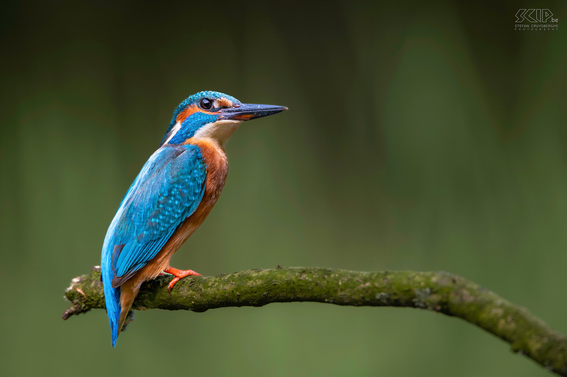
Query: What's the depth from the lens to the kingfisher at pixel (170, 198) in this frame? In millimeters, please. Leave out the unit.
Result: 272
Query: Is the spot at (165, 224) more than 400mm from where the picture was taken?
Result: no
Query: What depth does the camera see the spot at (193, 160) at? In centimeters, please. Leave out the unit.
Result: 28.5
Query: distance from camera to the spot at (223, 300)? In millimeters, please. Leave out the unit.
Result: 240
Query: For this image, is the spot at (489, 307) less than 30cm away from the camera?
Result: yes
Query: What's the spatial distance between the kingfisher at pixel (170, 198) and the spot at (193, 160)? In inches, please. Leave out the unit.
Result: 1.0
